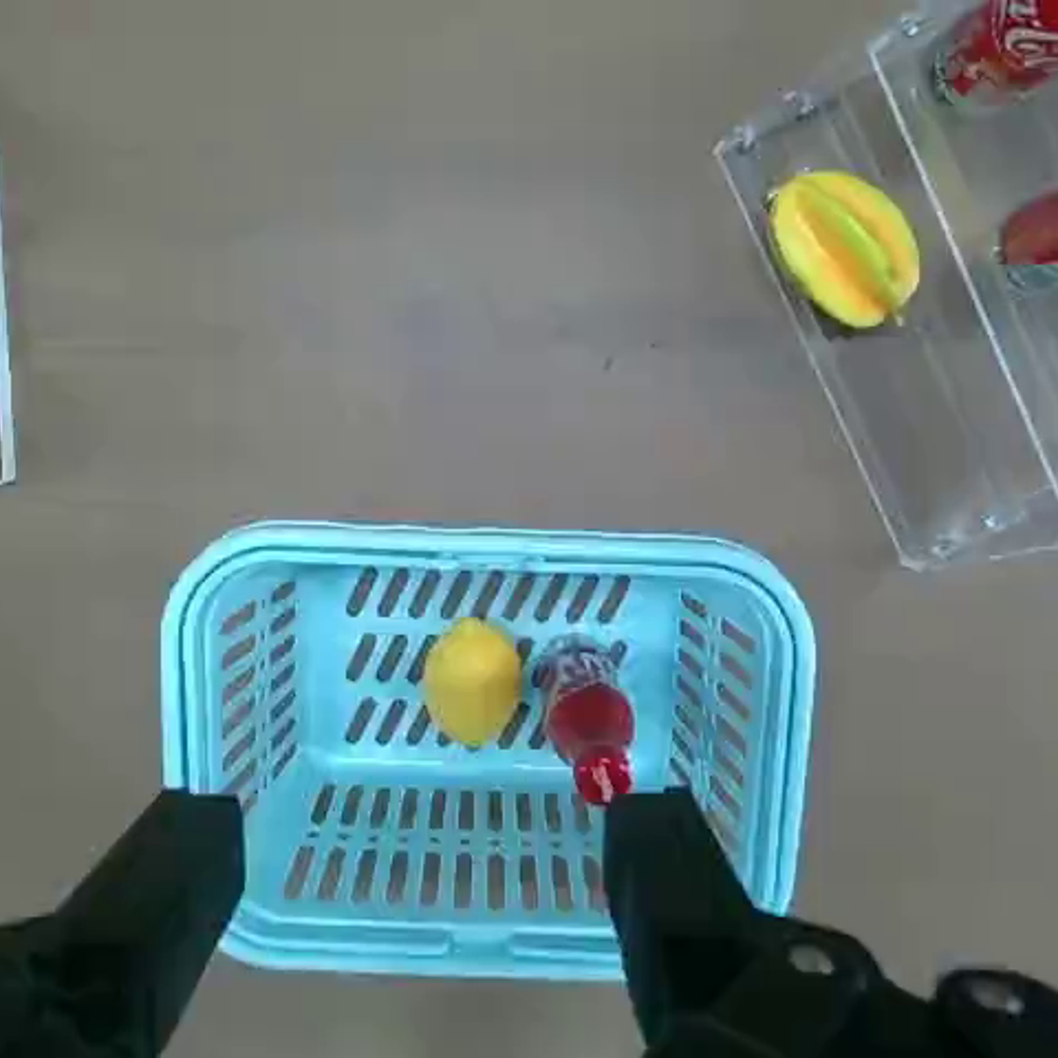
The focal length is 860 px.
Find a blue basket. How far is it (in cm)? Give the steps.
Location: (746, 662)
Edge pixels: (162, 741), (810, 764)
Apparent span = √((810 - 162)² + (764 - 741)²) = 648 px
True span ≈ 32.2 cm
Depth = focal length × true span / apparent span = 860 × 32.2 / 648 = 42.7 cm
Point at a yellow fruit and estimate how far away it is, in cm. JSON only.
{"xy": [472, 679], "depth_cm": 54.7}
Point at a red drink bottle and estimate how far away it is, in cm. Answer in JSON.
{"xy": [585, 715], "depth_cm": 47.0}
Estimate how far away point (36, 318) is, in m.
0.57
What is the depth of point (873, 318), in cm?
52.2
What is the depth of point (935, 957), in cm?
63.4
